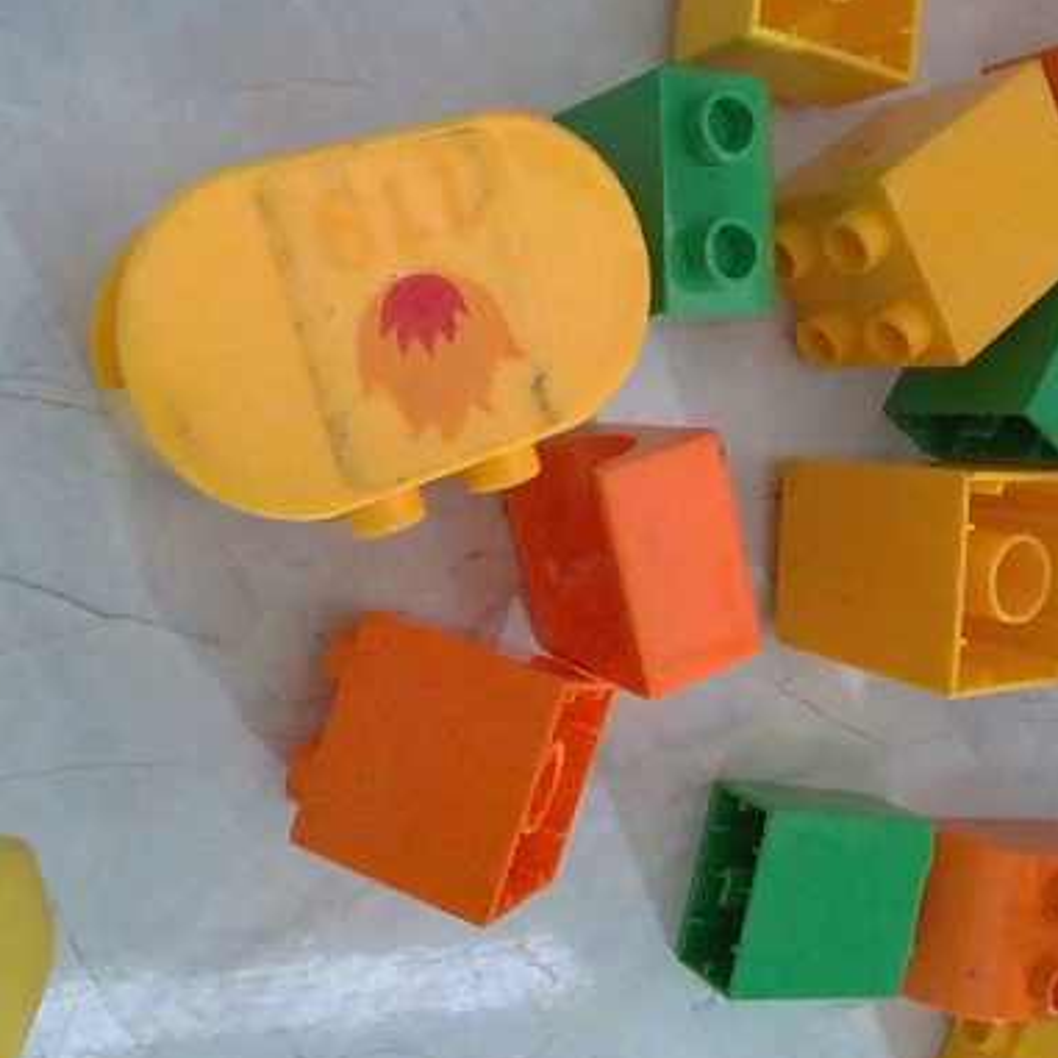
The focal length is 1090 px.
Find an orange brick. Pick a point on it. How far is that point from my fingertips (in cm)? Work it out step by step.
Where the fingertips would meet: at (568, 893), depth ≈ 9.3 cm
Orange brick: at (451, 765), depth ≈ 13.5 cm
Forward = object depth - fingertip depth = 13.5 - 9.3 = 4.2 cm
Right of the fingertips ≈ -1.4 cm
Down from the fingertips ≈ 0.0 cm
Distance = √(forward² + right² + down²) = √(4.2² + (-1.4)² + 0.0²) = 4.4 cm
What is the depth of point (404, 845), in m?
0.135
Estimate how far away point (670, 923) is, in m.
0.183
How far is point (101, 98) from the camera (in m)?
0.133
